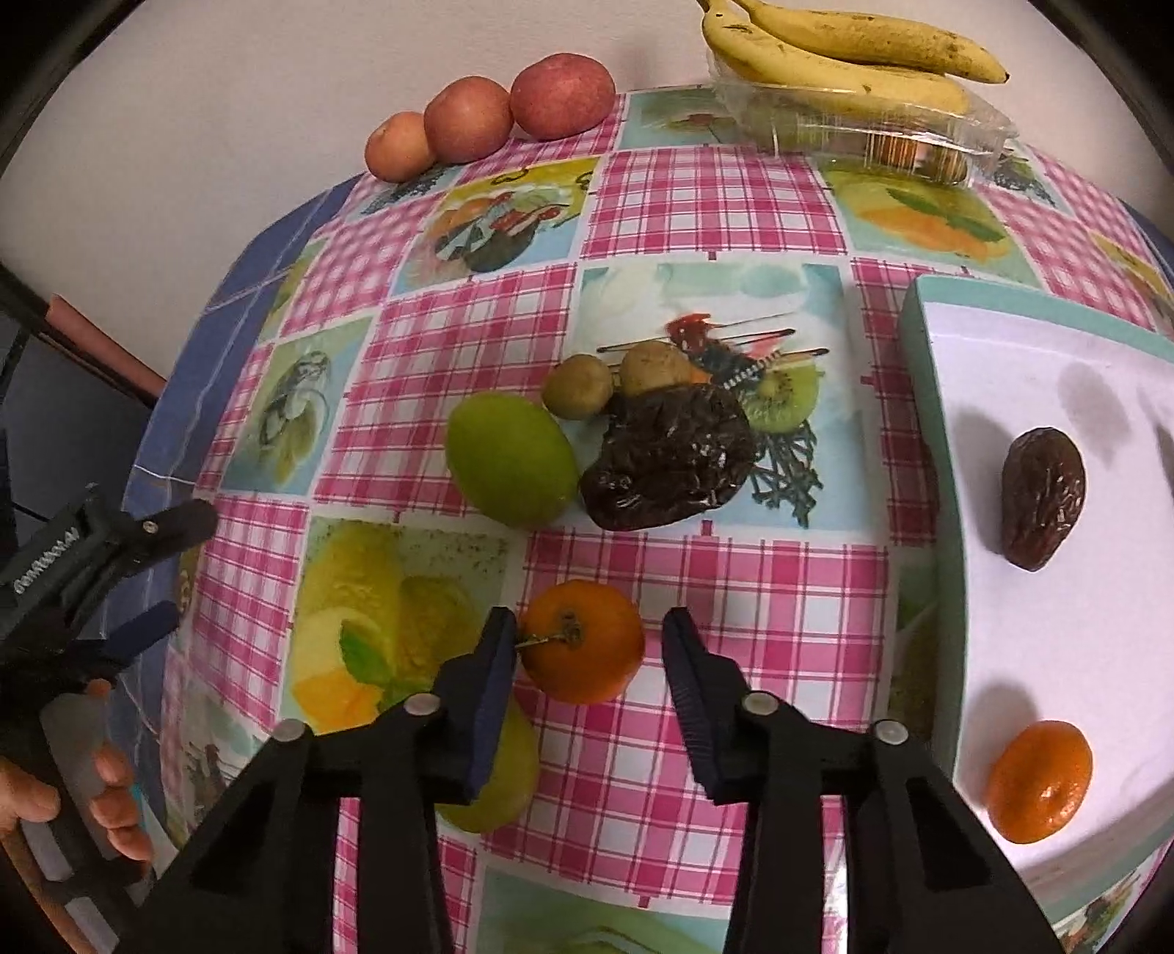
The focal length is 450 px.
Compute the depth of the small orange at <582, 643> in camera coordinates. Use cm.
11.3 cm
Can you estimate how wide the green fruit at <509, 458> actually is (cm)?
3.9 cm
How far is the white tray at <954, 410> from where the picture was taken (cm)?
12.0 cm
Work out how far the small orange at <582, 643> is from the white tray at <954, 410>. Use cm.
15.2 cm
